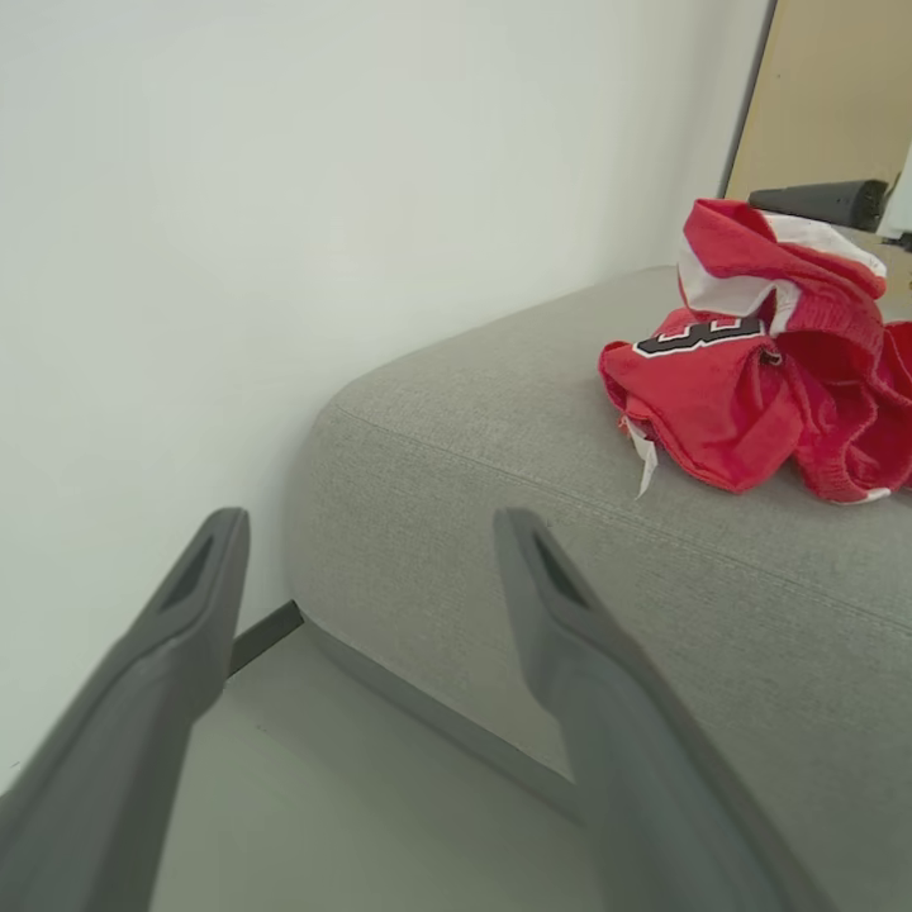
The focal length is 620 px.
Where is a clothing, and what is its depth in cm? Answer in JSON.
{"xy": [770, 378], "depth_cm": 39.3}
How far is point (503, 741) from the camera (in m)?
0.50
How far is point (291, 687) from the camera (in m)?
0.66
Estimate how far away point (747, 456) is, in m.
0.39
